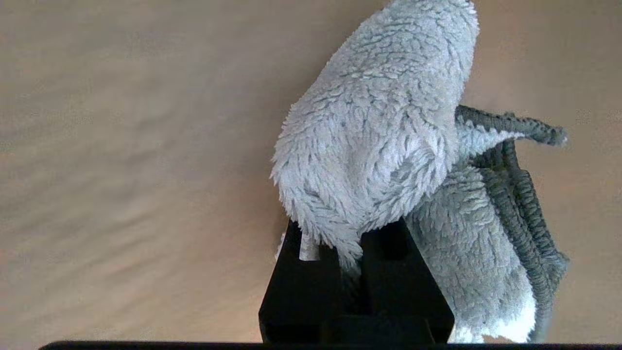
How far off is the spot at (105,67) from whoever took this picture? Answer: 13.5 cm
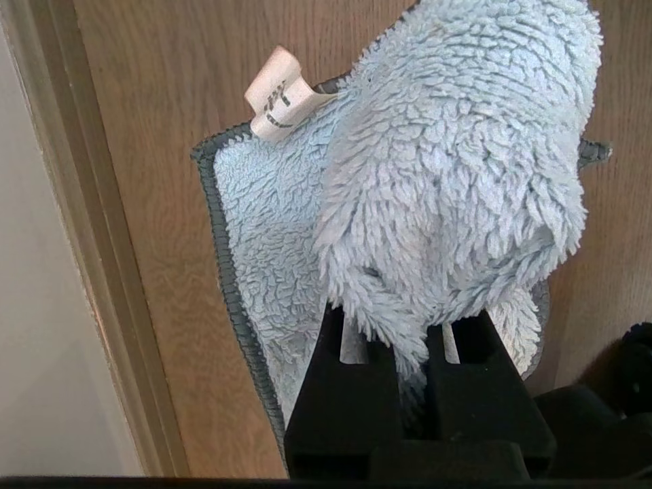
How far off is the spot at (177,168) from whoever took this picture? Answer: 48.8 cm
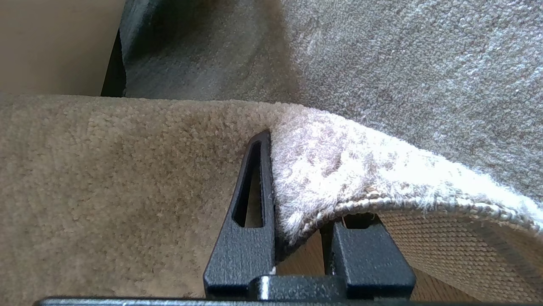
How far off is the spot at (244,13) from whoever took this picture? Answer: 35.7 cm
